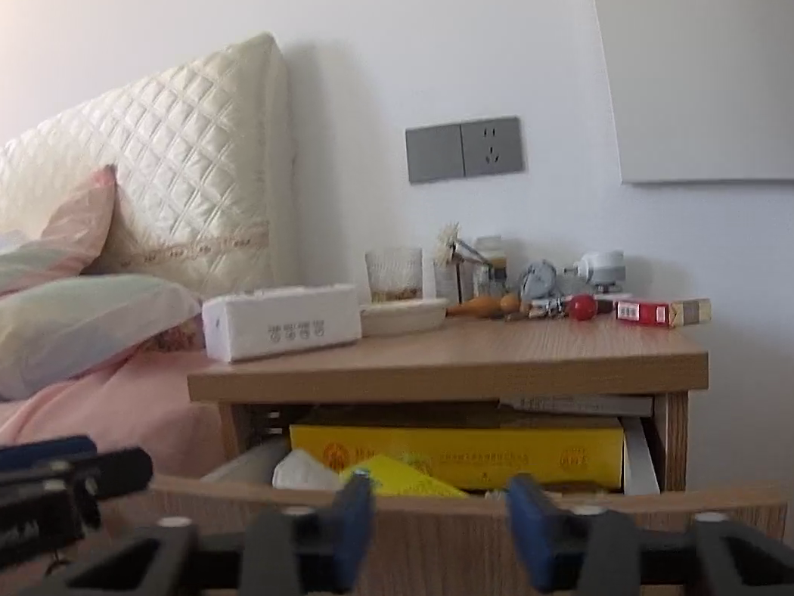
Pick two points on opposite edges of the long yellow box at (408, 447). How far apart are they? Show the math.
Real span ~ 26.9 cm
Endpoints: (293, 447), (623, 447)
Span in pixels = 623 - 293 = 330 px
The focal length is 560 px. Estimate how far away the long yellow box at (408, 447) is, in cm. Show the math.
Depth = focal length * real span / span in pixels = 560 * 26.9 / 330 = 45.6 cm
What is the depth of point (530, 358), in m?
0.367
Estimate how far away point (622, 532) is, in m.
0.084
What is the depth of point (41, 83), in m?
0.959
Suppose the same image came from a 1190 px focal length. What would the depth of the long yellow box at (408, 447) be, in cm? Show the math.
Depth = focal length * real span / span in pixels = 1190 * 26.9 / 330 = 97.0 cm
